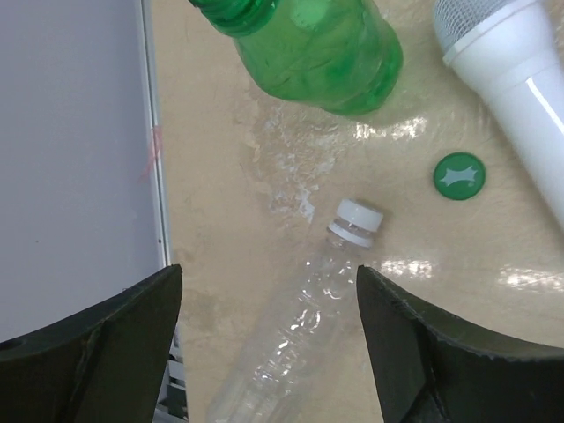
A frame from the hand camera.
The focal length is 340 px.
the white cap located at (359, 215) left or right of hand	Right.
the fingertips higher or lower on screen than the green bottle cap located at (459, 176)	Lower.
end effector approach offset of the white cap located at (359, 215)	65 mm.
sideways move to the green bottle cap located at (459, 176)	Right by 112 mm.
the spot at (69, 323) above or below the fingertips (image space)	Below.
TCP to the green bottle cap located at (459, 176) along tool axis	71 mm.
